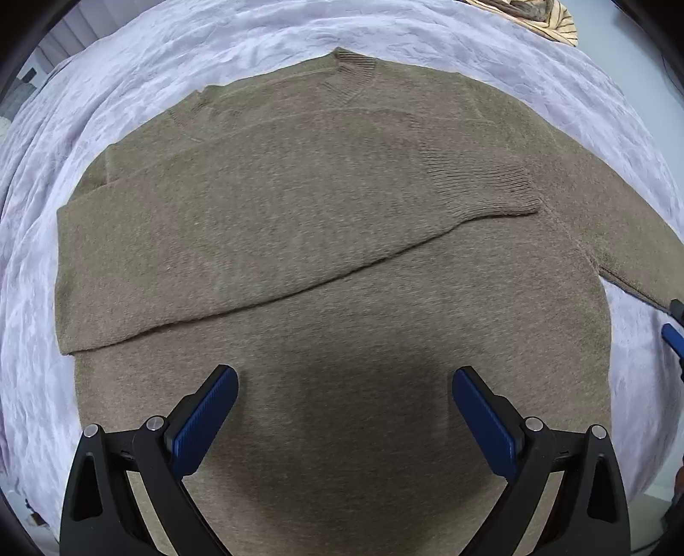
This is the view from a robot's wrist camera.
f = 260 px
Prompt: Is the distance from the camera to the point at (299,430) greater than the distance to the point at (137,222)?
Response: No.

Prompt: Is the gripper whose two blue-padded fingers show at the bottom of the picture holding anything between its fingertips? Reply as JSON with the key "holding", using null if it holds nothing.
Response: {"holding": null}

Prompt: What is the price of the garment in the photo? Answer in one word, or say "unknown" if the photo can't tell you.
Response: unknown

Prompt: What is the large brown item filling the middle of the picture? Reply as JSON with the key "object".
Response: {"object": "sweater"}

